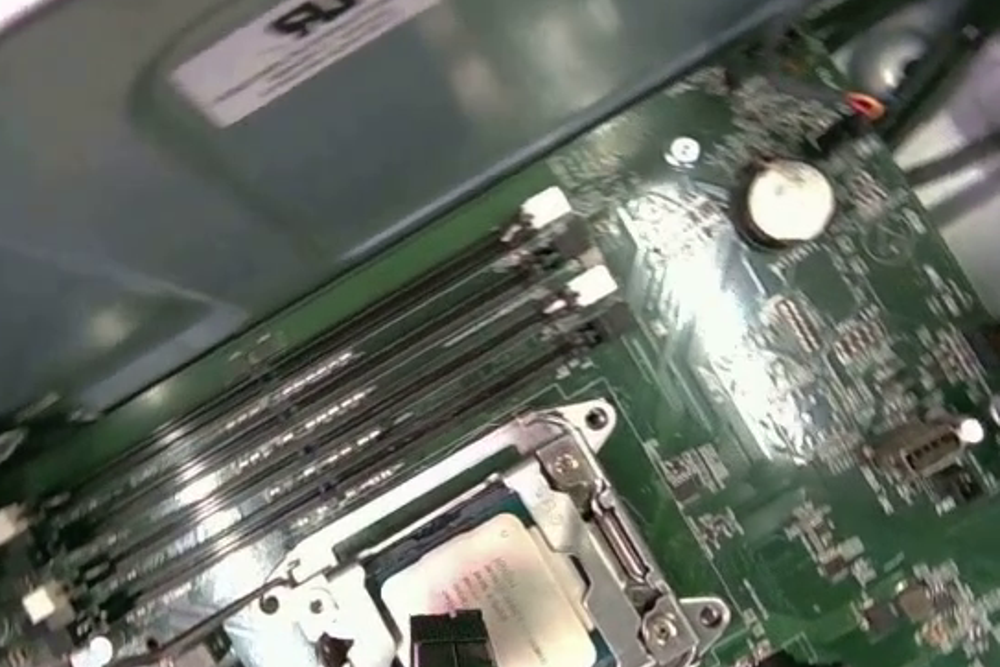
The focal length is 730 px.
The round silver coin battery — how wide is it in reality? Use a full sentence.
The breadth of the round silver coin battery is about 21 mm.
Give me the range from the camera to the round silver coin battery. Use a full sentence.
The depth of the round silver coin battery is 174 mm.
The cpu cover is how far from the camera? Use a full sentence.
The z-distance from the camera to the cpu cover is 174 mm.
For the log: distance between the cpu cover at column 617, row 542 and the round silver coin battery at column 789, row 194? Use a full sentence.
The actual distance between the cpu cover and the round silver coin battery is close to 93 mm.
